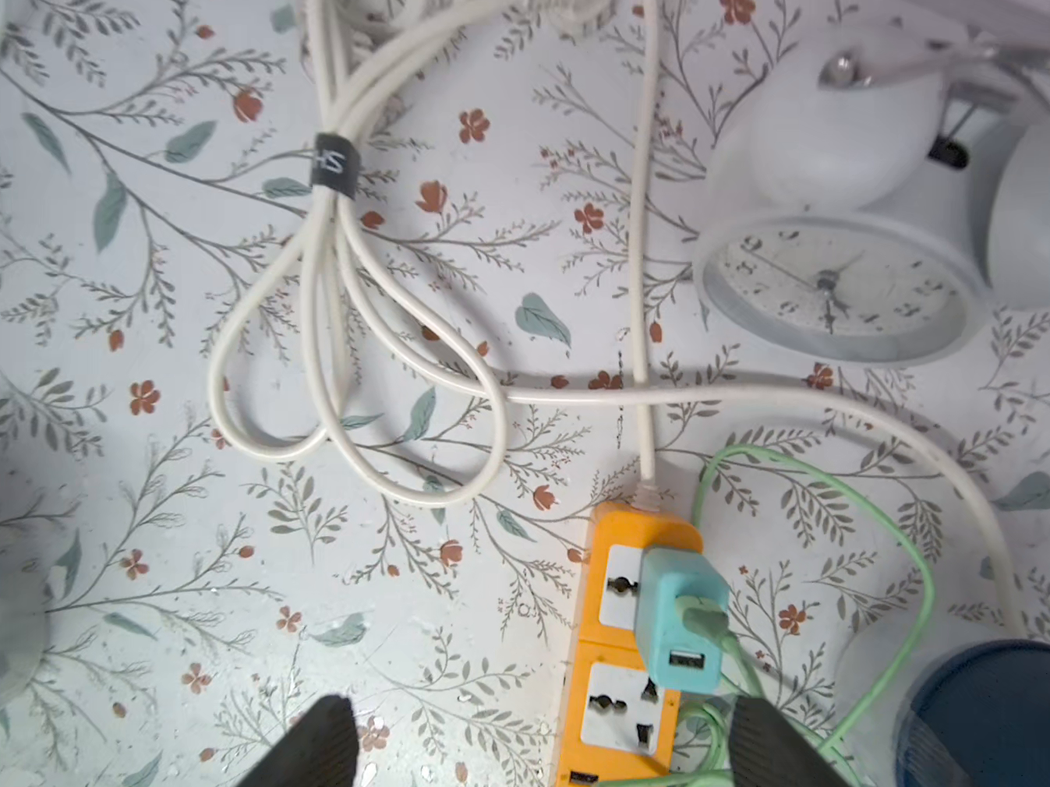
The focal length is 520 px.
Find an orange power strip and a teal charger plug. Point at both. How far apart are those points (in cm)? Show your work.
Orange power strip: pixel (620, 713), depth ≈ 23.5 cm
Teal charger plug: pixel (682, 587), depth ≈ 18.8 cm
Difference across the image ≈ 6.8 cm
Depth difference = 23.5 − 18.8 = 4.7 cm
Straight-line distance = √(difference across the image² + depth difference²) = √(6.8² + 4.7²) = 8.3 cm
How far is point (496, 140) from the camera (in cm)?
26.9
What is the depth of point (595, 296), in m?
0.267
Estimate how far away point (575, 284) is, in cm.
26.8
